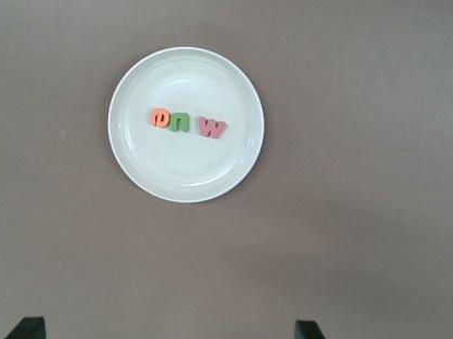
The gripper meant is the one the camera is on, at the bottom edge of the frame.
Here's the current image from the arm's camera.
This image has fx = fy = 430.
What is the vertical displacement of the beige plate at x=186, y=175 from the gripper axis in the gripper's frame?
up 0.012 meters
